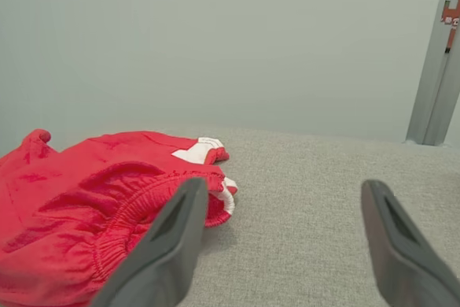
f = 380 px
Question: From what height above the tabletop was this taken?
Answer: about 20.3 centimetres

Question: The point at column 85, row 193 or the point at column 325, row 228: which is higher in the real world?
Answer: the point at column 85, row 193

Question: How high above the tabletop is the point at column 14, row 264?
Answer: about 4.0 centimetres

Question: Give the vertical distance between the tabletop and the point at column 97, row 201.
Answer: about 4.8 centimetres

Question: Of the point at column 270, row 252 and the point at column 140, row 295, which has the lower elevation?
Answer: the point at column 270, row 252

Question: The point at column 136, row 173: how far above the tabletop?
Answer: about 5.3 centimetres

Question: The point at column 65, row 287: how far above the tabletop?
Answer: about 3.2 centimetres

